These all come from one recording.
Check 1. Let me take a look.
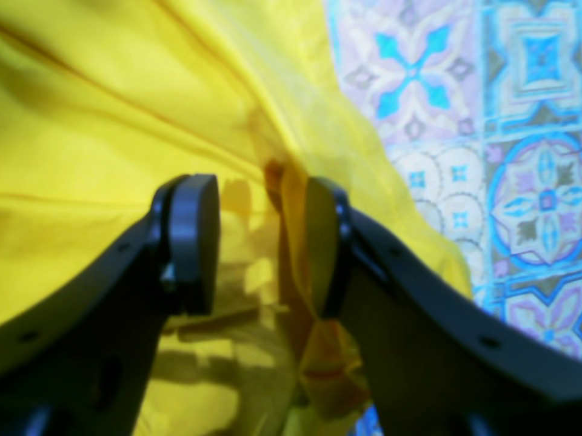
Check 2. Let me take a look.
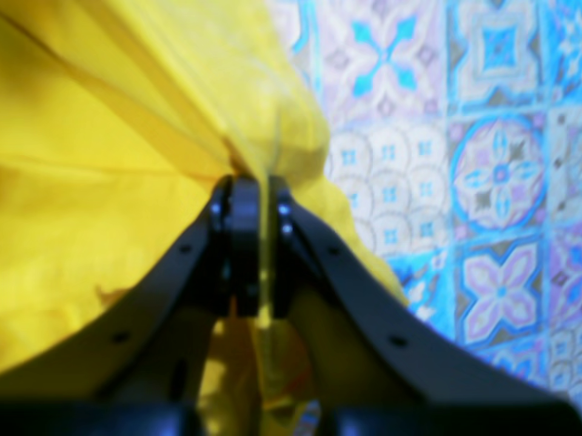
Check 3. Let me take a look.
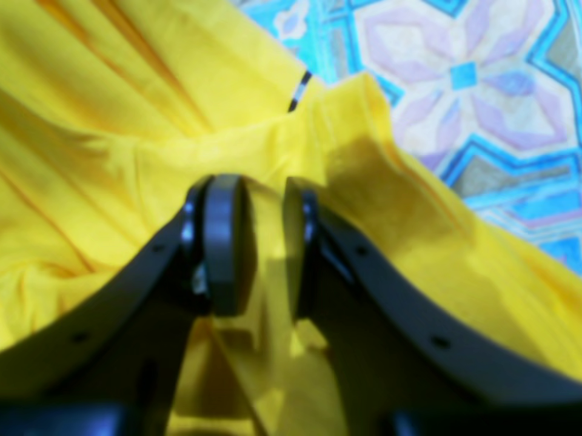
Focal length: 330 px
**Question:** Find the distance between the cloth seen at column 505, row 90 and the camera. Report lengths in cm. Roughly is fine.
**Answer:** It's 13 centimeters away.

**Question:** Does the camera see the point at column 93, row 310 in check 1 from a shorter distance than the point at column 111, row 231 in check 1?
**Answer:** yes

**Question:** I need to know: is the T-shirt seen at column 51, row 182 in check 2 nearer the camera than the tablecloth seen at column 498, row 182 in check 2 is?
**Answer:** yes

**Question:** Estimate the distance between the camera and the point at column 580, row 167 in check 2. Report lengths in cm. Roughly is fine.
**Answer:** I'd say 28 centimeters.

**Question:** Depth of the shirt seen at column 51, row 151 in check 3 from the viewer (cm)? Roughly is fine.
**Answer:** Roughly 11 centimeters.

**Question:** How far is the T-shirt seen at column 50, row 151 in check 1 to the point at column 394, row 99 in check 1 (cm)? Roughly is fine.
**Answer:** Estimated: 18 centimeters.

